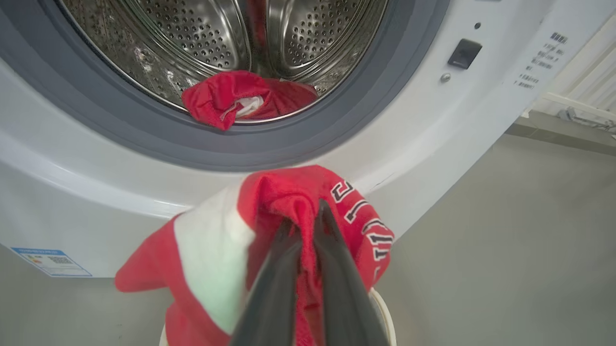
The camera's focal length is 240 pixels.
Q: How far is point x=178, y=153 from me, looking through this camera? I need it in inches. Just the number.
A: 9.3
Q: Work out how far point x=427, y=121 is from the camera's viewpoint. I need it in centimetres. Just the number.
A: 24.8
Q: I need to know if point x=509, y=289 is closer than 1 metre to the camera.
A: Yes
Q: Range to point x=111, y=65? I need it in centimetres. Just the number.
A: 23.0
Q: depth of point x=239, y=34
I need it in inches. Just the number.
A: 18.0
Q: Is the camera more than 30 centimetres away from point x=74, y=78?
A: No
